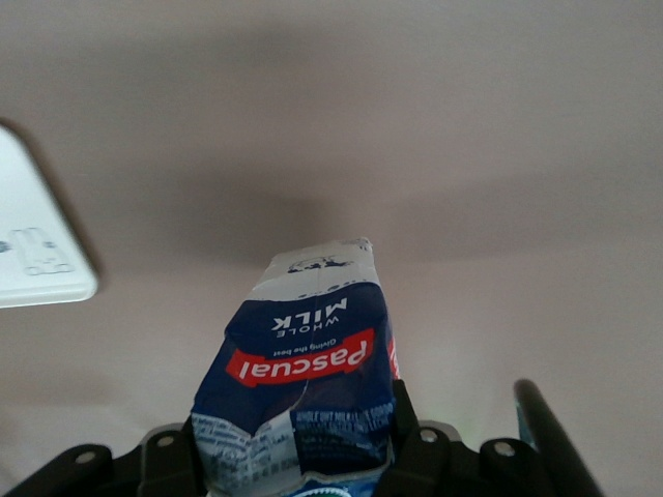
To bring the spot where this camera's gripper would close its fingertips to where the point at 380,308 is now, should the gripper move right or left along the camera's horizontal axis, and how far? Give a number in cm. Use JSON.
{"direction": "right", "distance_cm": 3.1}

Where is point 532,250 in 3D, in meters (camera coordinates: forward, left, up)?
(0.424, -0.212, 0.000)

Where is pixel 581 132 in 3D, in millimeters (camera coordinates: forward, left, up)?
(355, -221, 106)

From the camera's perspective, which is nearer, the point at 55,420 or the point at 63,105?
the point at 63,105

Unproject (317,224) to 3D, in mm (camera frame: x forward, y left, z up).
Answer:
(423, 17, 27)

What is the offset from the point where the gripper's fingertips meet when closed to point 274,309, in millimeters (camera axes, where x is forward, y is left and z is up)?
(19, 17, 33)

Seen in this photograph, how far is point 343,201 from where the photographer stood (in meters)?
0.407

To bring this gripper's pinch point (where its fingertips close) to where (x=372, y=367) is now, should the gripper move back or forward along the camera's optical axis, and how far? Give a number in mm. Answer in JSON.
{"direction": "back", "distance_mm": 28}

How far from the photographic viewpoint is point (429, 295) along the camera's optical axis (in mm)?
466

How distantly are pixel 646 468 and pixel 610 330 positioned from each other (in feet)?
1.087

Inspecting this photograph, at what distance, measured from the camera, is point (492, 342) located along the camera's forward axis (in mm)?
501

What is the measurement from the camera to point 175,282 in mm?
478

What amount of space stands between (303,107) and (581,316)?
397 millimetres

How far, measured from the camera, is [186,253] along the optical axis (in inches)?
17.88

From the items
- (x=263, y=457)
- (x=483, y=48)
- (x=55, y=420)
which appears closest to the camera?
(x=263, y=457)

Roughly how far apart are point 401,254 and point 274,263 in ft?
0.698

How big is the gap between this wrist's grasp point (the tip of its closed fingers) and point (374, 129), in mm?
268

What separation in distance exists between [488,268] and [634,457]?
17.96 inches

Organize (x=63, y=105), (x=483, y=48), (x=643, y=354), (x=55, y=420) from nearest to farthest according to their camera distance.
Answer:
(x=483, y=48)
(x=63, y=105)
(x=643, y=354)
(x=55, y=420)

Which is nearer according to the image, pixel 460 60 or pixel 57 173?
pixel 460 60

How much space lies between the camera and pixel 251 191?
0.407 meters

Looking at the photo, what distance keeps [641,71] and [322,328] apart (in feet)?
1.161

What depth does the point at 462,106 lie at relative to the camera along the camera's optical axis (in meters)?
0.350

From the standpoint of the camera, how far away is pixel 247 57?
0.339 metres

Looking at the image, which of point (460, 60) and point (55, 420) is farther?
point (55, 420)

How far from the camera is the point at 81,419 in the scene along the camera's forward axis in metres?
0.653

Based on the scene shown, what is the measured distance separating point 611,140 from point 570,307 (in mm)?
198
